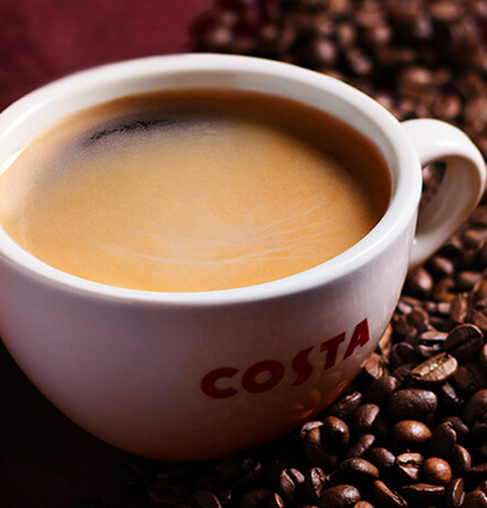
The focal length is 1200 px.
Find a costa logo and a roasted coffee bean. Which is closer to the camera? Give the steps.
Costa logo: at (277, 369), depth: about 25.8 cm
Roasted coffee bean: at (411, 403), depth: about 29.2 cm
Comparison: 25.8 < 29.2
Answer: costa logo
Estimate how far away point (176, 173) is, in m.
0.29
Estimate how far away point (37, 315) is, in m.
0.26
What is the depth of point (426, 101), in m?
0.41
